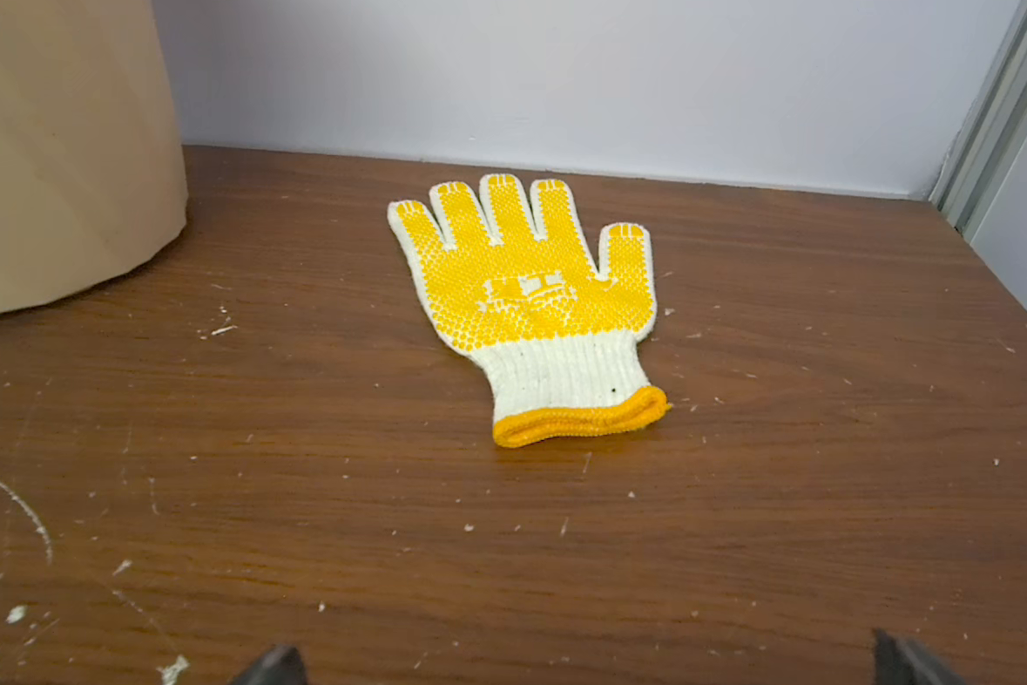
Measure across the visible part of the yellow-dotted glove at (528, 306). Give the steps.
Actual span ≈ 12.1 cm
Opposite edges: (431, 320), (653, 289)
Apparent span = √((653 − 431)² + (320 − 289)²) = 224 px
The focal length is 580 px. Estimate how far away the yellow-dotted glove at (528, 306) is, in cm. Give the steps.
Distance = focal length × actual span ÷ apparent span = 580 × 12.1 ÷ 224 = 31.3 cm
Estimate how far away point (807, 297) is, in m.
0.345
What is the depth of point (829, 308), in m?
0.339
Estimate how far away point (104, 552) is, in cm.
20.0
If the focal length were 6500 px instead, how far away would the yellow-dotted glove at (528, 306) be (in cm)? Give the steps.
Distance = focal length × actual span ÷ apparent span = 6500 × 12.1 ÷ 224 = 351.1 cm
